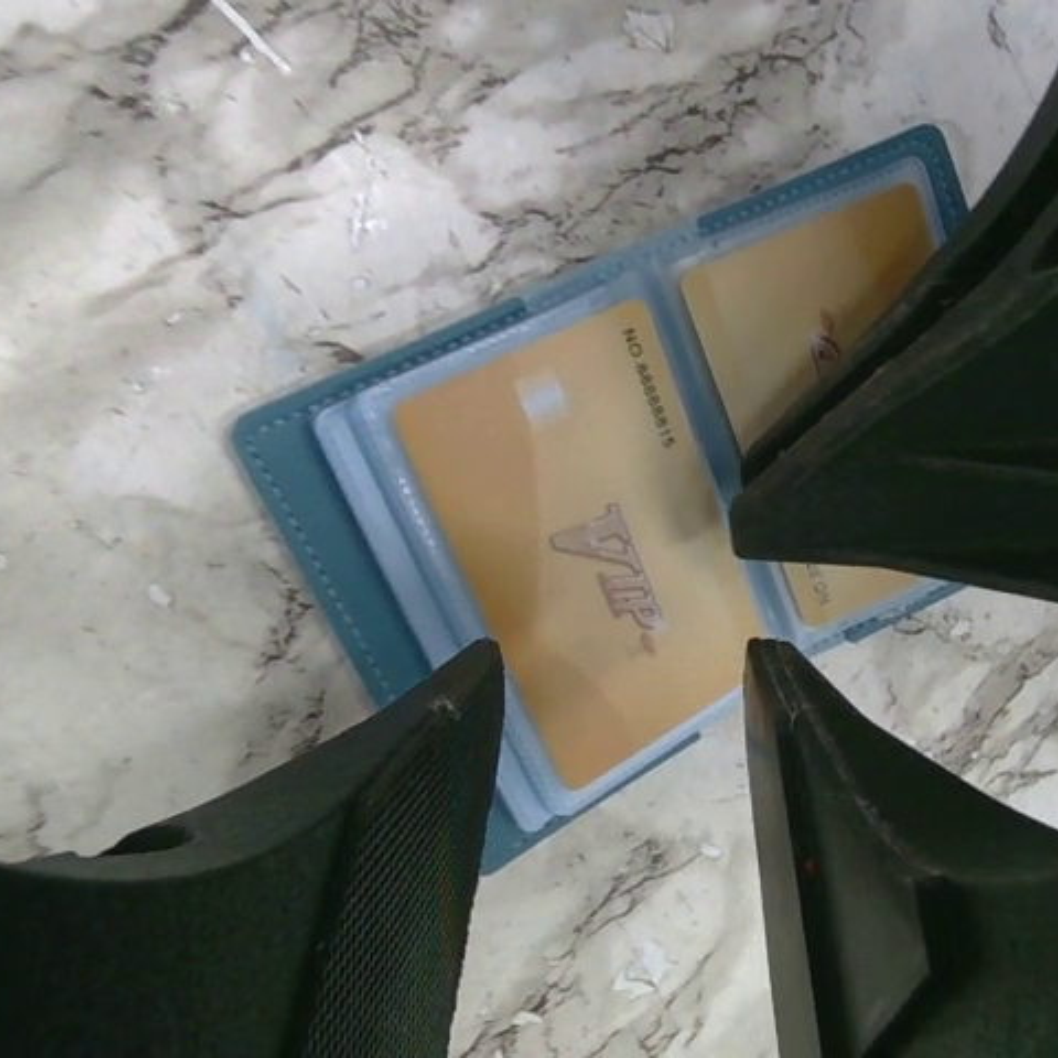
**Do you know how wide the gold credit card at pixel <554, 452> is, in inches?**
2.1 inches

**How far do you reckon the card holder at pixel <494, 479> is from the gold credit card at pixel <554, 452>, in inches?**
0.5 inches

